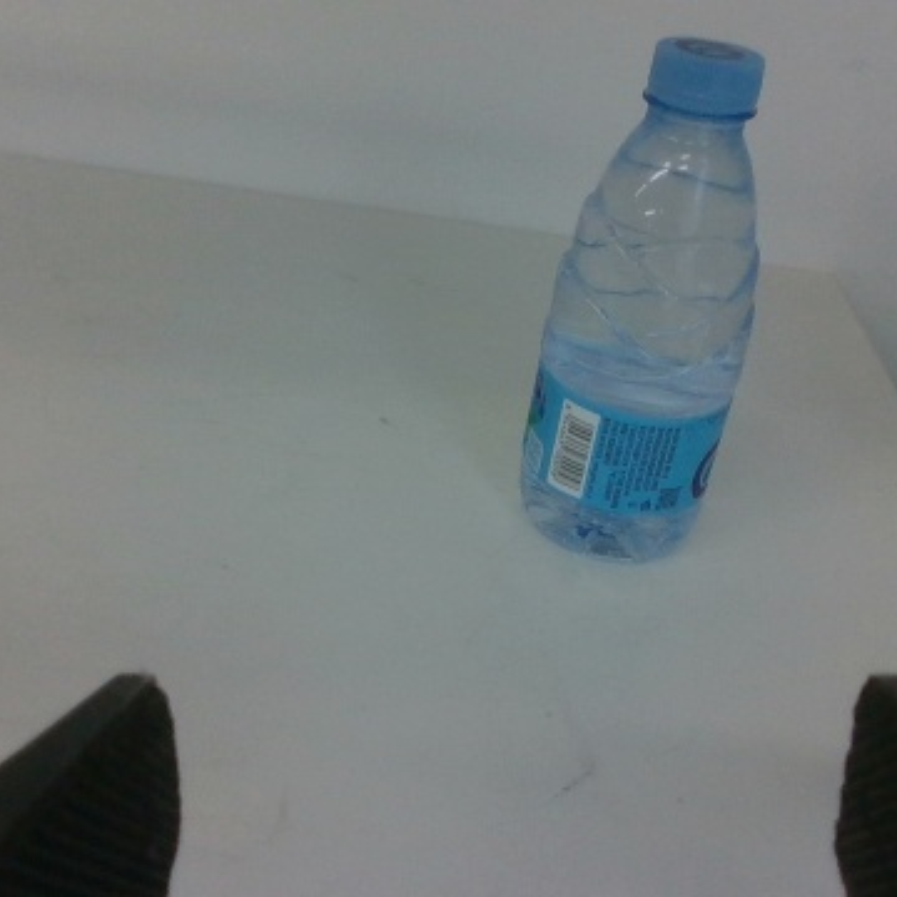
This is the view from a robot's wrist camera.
the blue cap lateral position vs fingertips: 59 millimeters to the right.
the blue cap up/down from approach axis (gripper frame): 57 millimeters up.
forward gap from the fingertips along the gripper's pointing direction to the blue cap: 221 millimeters.
